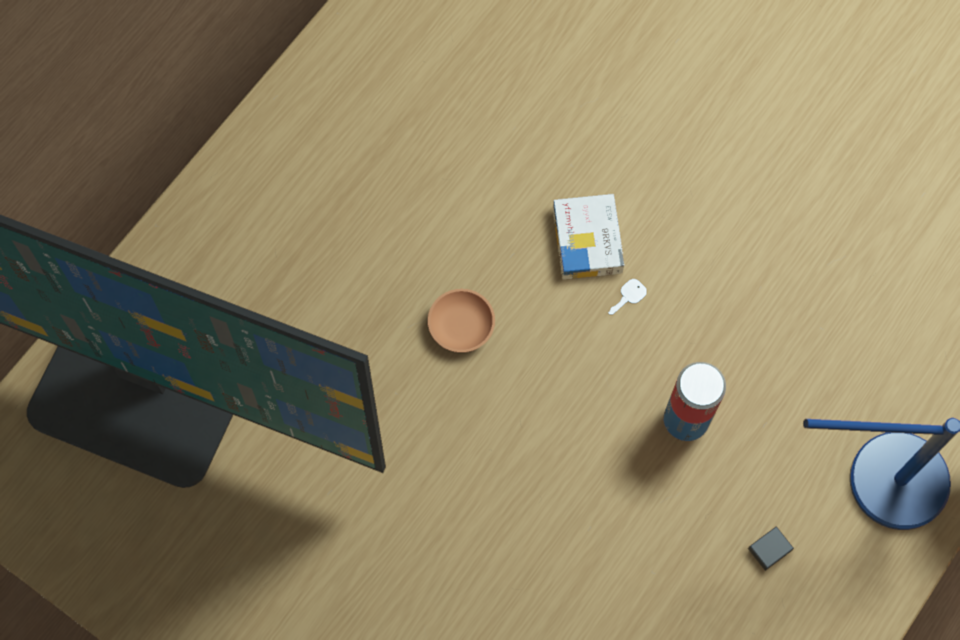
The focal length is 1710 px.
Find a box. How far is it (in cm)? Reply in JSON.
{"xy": [588, 236], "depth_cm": 199.1}
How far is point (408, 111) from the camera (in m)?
2.073
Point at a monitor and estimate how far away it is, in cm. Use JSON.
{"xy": [175, 356], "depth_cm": 171.1}
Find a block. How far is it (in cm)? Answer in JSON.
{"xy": [770, 548], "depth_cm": 188.0}
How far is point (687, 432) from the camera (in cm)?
190.0
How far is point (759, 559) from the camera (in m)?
1.879
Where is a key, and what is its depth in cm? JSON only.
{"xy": [630, 294], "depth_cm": 199.2}
